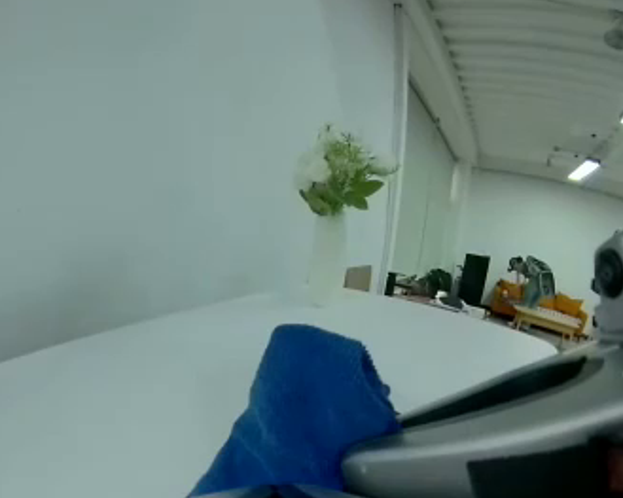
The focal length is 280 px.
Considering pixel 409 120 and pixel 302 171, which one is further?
pixel 409 120

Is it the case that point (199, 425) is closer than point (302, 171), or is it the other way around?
point (199, 425)

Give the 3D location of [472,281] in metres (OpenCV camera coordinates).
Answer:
(2.361, 0.364, 4.048)

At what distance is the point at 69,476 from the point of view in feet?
0.356

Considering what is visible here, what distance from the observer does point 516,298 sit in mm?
3903

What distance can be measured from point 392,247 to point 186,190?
1.382 meters

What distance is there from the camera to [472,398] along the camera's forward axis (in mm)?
85

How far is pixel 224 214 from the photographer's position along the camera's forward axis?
745mm

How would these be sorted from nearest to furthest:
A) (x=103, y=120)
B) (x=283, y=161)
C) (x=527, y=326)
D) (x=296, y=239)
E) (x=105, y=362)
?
(x=105, y=362)
(x=103, y=120)
(x=283, y=161)
(x=296, y=239)
(x=527, y=326)

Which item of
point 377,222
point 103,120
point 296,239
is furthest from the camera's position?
point 377,222

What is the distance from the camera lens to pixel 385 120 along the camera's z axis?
1584mm

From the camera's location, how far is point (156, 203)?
58.1cm

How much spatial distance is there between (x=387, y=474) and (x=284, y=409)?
4.8 cm

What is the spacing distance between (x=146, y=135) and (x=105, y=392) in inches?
20.98

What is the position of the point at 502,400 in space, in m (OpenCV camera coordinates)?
(0.068, 0.046, 0.081)

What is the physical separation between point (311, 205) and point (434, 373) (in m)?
0.337

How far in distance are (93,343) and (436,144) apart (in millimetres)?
3682

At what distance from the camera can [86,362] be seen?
0.265 meters

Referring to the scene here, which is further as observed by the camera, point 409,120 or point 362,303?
point 409,120

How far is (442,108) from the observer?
9.809ft

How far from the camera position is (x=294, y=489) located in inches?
3.05

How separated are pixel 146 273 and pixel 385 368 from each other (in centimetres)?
52.0

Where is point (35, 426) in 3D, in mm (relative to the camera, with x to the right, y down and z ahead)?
(-239, 137, 143)
